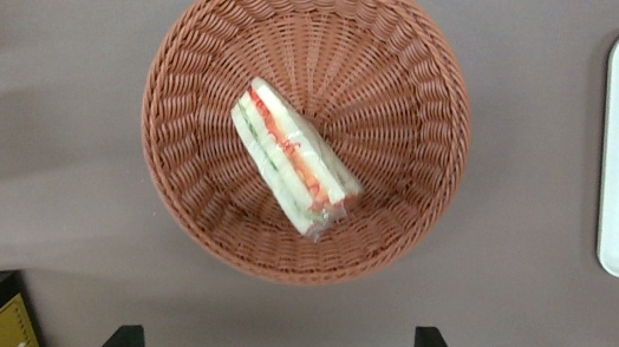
Operator: remaining TCP advance to the round reddish-brown wicker basket at <410, 76>? Answer in a sentence.
Robot: Along the tool axis, the round reddish-brown wicker basket at <410, 76> sits beyond the tool tip by 286mm.
Operator: Must the end effector translate rightward to align with the round reddish-brown wicker basket at <410, 76>? (yes/no)
Robot: yes
Operator: Tell me whether the round reddish-brown wicker basket at <410, 76> is above or below the gripper axis in the wrist view, and how far. Answer in a sentence.
Robot: On the wrist cam picture, the round reddish-brown wicker basket at <410, 76> is away from where the fingers aim, vertically, by 110mm up.
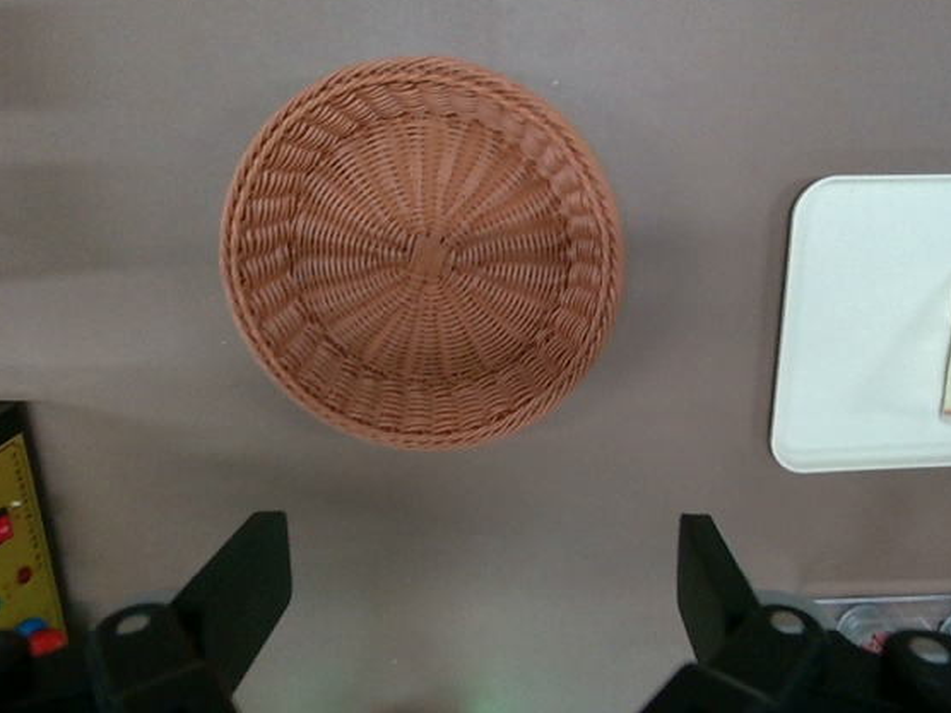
Operator: remaining TCP advance to the whole bowl at <423, 248>? Answer in a sentence.
Robot: Along the tool axis, the whole bowl at <423, 248> sits beyond the tool tip by 369mm.
Operator: Must the end effector translate rightward to align with the whole bowl at <423, 248>? (yes/no)
Robot: no
Operator: Tell me whether the whole bowl at <423, 248> is above or below the gripper axis in the wrist view, and how far. Answer in a sentence.
Robot: On the wrist cam picture, the whole bowl at <423, 248> is away from where the fingers aim, vertically, by 41mm up.
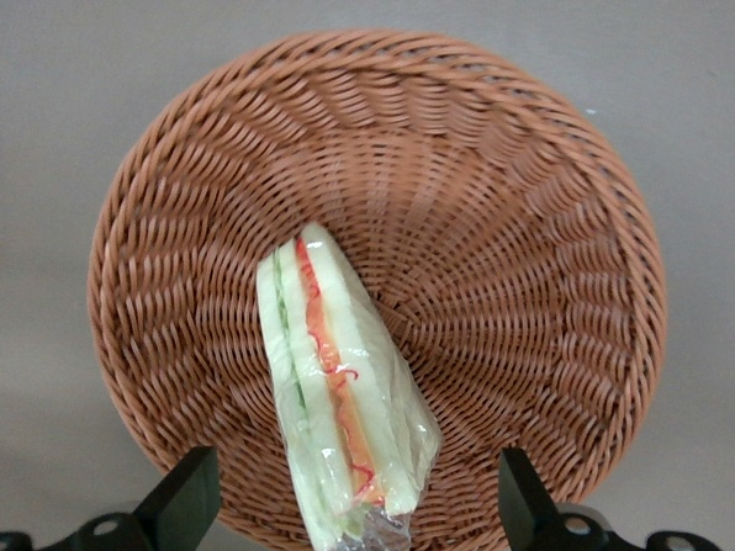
Operator: remaining TCP advance to the basket at <518, 221>? Answer in a sentence.
Robot: Along the tool axis, the basket at <518, 221> sits beyond the tool tip by 109mm.
Operator: Must the end effector translate rightward to align with the sandwich at <339, 407>? (yes/no)
Robot: no
Operator: Tell me whether the basket at <518, 221> is above or below the gripper axis in the wrist view, and how far. Answer in a sentence.
Robot: On the wrist cam picture, the basket at <518, 221> is away from where the fingers aim, vertically, by 79mm up.
